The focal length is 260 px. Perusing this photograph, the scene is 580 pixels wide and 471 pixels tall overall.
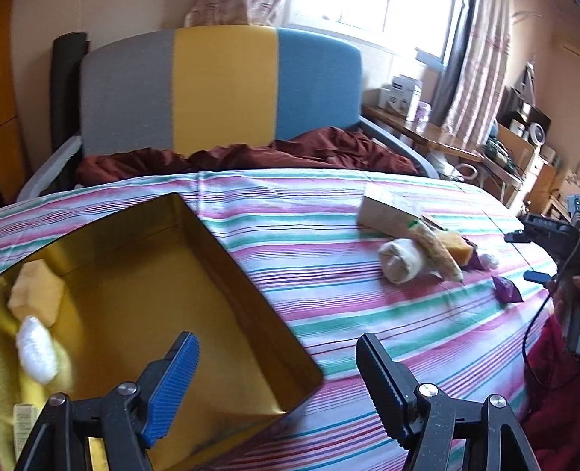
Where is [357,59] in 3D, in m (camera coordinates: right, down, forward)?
(0.293, -0.757, 0.909)

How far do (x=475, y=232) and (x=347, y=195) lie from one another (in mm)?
308

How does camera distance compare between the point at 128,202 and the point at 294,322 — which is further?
the point at 128,202

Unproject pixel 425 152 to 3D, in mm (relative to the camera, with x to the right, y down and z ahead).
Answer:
(581, -366, 978)

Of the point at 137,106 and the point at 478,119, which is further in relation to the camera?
the point at 478,119

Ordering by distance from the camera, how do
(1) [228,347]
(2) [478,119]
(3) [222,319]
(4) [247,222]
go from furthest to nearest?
1. (2) [478,119]
2. (4) [247,222]
3. (3) [222,319]
4. (1) [228,347]

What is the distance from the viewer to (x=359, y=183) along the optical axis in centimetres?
51.1

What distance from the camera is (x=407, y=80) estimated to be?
1093 mm

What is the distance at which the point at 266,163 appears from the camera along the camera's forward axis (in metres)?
0.502

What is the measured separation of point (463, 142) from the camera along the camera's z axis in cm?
130.0

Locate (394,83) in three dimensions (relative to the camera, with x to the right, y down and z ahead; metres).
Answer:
(0.559, -0.825, 1.152)

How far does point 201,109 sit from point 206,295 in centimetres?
80.1

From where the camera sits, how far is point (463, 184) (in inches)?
27.18

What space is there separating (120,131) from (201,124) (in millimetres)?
311

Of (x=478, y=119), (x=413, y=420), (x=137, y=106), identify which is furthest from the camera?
(x=478, y=119)

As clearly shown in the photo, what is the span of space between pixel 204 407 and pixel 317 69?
3.552ft

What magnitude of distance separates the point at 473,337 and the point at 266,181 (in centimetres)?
40.2

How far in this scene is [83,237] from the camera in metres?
0.242

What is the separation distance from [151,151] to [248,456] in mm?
583

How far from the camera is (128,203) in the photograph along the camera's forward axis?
1.193 ft

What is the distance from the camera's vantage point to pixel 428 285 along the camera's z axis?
31.8 centimetres

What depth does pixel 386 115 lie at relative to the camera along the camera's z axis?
1173mm
